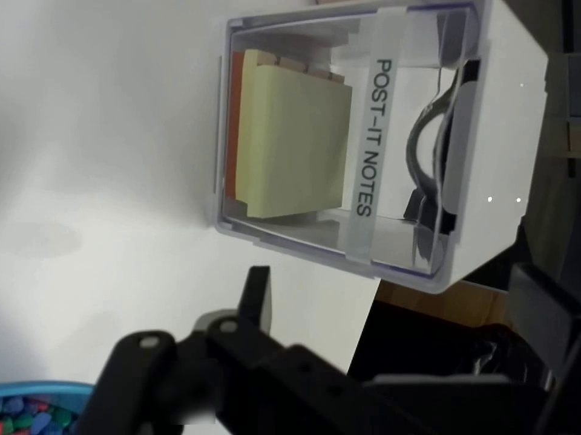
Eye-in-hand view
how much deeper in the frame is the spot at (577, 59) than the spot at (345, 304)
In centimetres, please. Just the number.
384.6
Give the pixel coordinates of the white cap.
can't see any white cap
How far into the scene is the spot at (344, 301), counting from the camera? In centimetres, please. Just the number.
39.9
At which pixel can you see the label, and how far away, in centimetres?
(374, 139), 17.9 cm
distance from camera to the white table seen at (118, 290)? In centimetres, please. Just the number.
21.7
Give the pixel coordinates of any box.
(500, 157)
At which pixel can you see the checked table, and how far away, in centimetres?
not found
